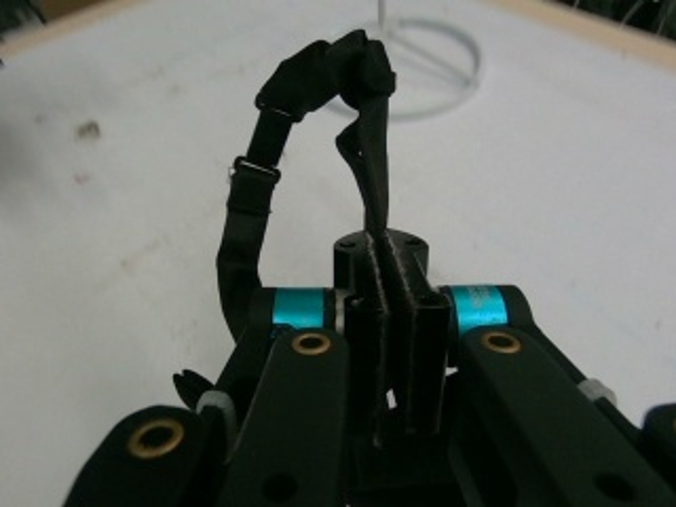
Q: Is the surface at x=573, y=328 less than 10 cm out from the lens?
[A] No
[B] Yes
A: [A] No
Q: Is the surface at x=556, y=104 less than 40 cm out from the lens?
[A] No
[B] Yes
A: [B] Yes
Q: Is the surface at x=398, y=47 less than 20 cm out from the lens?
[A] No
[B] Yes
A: [A] No
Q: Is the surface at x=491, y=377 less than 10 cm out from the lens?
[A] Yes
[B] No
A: [A] Yes
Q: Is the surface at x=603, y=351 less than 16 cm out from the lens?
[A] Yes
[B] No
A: [B] No
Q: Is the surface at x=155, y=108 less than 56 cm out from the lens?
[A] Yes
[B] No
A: [A] Yes
